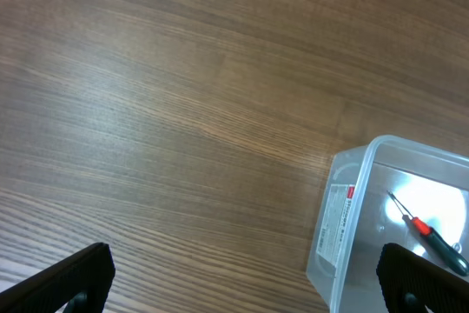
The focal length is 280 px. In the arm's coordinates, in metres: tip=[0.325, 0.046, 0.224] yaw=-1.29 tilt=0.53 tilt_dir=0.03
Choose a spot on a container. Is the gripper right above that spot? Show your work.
Container: pixel (462, 194)
Spot straight below the gripper: (217, 197)
Gap right in the image ≈ 0.333 m
Gap up in the image ≈ 0.003 m
Image right, in the arm's axes = (cos(yaw), sin(yaw)) = (cos(-1.29), sin(-1.29)) = (0.277, -0.961)
Image up, in the arm's axes = (-sin(yaw), cos(yaw)) = (0.961, 0.277)
Move = gap right · image right + gap up · image up = 0.333 · (0.277, -0.961) + 0.003 · (0.961, 0.277) = (0.095, -0.319) m
Goal = tip + move = (0.325, 0.046) + (0.095, -0.319) = (0.420, -0.273) m
Distance to move = √(0.095² + (-0.319)²) = 0.333 m
Lined up (within 0.02 m)? 0.333 ≥ 0.02, so no
